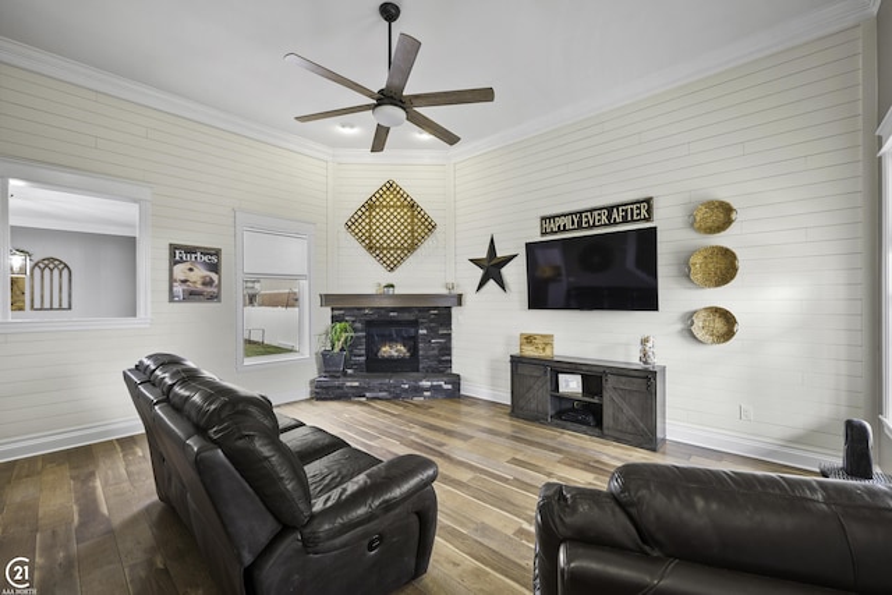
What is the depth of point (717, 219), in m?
3.324
